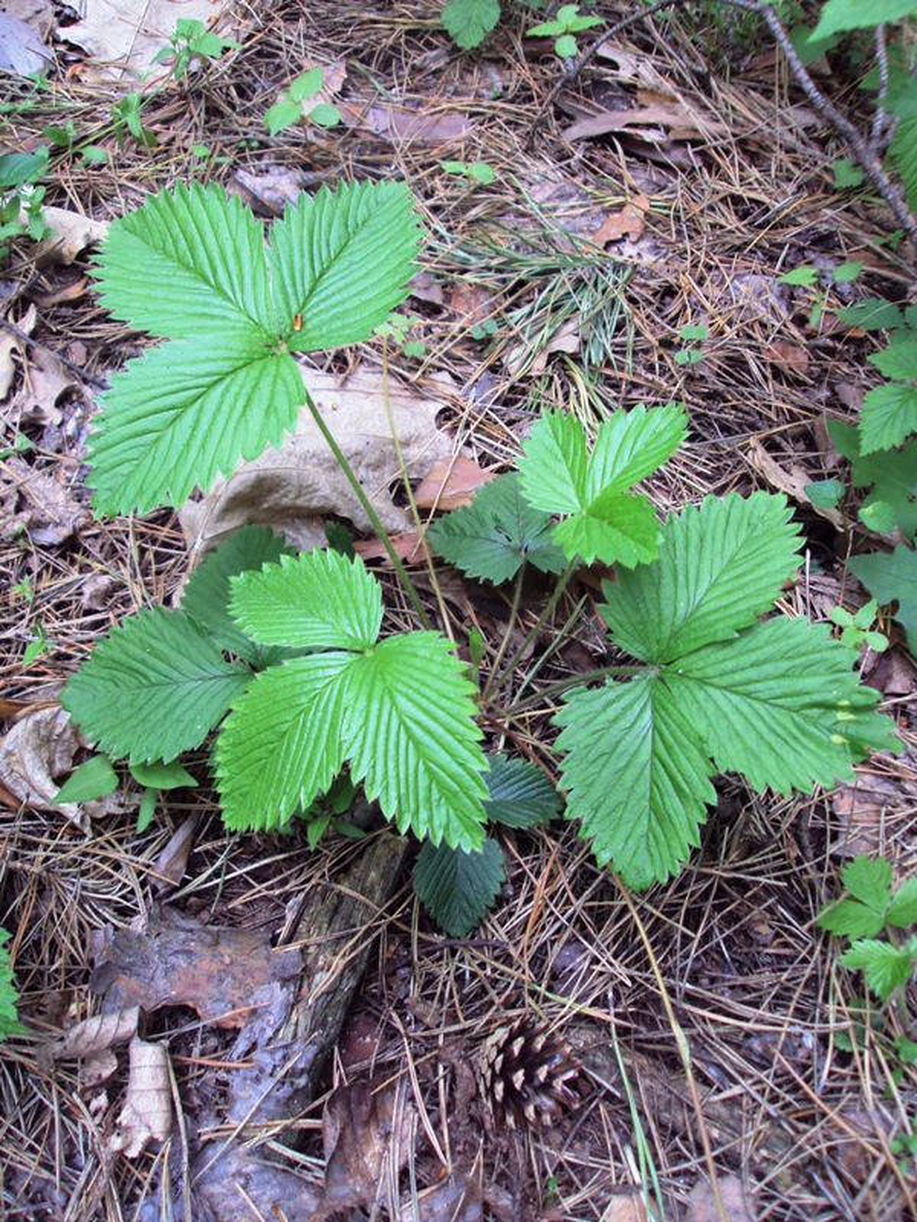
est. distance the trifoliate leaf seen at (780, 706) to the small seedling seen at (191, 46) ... 421mm.
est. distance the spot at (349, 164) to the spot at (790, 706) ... 328mm.
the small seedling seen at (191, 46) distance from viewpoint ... 505mm.
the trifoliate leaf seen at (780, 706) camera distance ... 313mm.
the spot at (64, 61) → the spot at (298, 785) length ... 422mm.
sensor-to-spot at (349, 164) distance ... 485mm.
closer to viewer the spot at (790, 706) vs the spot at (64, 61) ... The spot at (790, 706).
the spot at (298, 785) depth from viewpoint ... 299mm.
